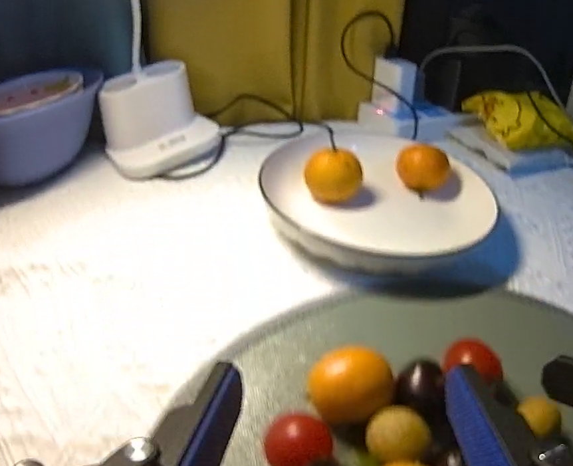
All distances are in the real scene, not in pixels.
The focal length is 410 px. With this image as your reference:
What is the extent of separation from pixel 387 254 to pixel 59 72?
0.37m

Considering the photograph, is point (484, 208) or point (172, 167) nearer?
point (484, 208)

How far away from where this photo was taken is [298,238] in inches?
9.74

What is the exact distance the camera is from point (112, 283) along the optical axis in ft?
0.77

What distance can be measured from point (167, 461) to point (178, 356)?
127 mm

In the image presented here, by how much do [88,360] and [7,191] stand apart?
0.781 ft

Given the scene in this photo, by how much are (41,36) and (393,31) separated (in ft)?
1.26

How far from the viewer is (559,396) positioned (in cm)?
11.8

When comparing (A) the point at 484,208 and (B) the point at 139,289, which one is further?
(A) the point at 484,208

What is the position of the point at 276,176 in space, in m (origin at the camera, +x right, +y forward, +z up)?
(-0.008, 0.302, 0.042)

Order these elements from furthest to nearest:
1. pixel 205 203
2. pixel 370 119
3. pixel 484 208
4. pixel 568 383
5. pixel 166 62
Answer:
pixel 370 119 → pixel 166 62 → pixel 205 203 → pixel 484 208 → pixel 568 383

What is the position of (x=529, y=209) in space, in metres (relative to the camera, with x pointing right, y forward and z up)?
(0.216, 0.318, 0.026)

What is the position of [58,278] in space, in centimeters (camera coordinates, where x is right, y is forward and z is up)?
(-14.9, 23.5, -2.6)

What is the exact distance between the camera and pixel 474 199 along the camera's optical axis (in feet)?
0.97

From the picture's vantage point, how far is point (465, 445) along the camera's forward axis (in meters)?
0.09

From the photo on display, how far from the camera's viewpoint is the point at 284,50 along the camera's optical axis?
393 millimetres

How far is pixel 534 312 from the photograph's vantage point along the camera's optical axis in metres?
0.22

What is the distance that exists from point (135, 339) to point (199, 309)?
0.131 ft

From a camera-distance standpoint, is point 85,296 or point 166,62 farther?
point 166,62

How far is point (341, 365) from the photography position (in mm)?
155

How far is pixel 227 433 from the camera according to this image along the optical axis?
3.85 inches

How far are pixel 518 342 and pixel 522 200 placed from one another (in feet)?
0.61

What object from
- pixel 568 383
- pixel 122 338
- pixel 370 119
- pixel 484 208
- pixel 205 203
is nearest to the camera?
pixel 568 383
